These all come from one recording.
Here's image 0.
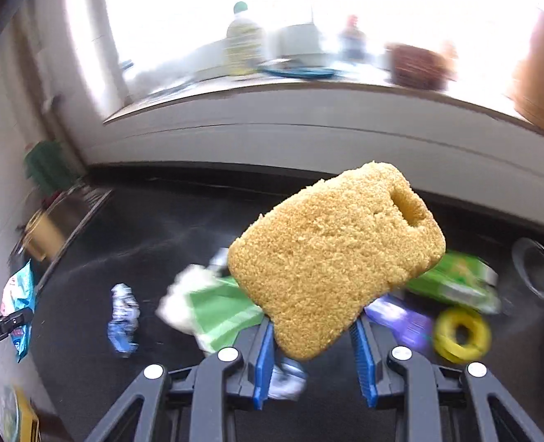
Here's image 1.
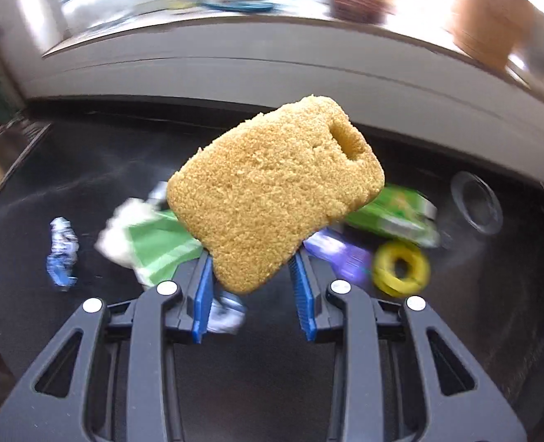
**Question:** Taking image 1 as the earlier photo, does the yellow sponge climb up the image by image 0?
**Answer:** No.

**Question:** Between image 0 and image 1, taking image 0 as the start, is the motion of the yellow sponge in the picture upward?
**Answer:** Yes.

